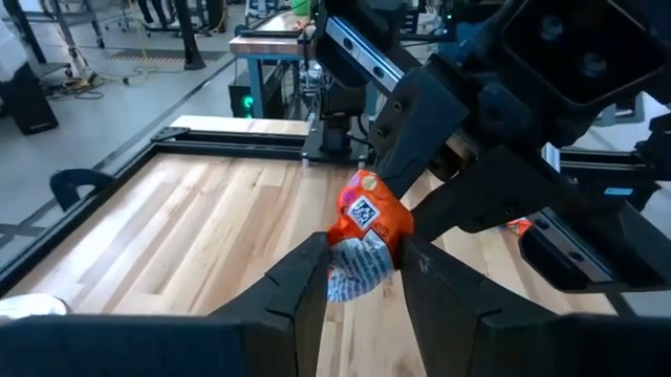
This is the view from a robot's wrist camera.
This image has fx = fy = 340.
Which one is more distant from the lens: the spot at (91,222) or the spot at (382,73)?
The spot at (91,222)
Which one is more distant from the lens: the spot at (87,352) or the spot at (439,307)?
The spot at (439,307)
Which one is more distant from the lens: the spot at (91,78) or the spot at (482,64)?
The spot at (91,78)
If I'm looking through this camera, how far away is the spot at (82,298)? Write numbers in words.
Forty centimetres
Measure the straight-line distance from the spot at (482,64) to the spot at (87,352). Write numbers in words.
Fifteen centimetres
How much distance lies between the spot at (382,73) and the spot at (439,307), point to point? Write numbers in words.
Twelve centimetres
